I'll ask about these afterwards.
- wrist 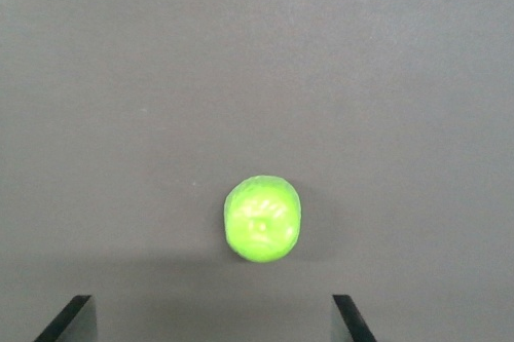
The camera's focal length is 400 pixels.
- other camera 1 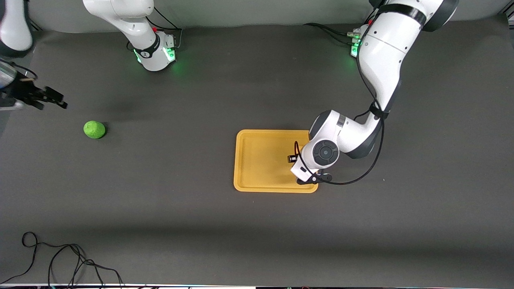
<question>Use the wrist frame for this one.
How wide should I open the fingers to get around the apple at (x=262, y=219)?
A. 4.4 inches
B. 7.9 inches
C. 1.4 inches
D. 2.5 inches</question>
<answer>D</answer>
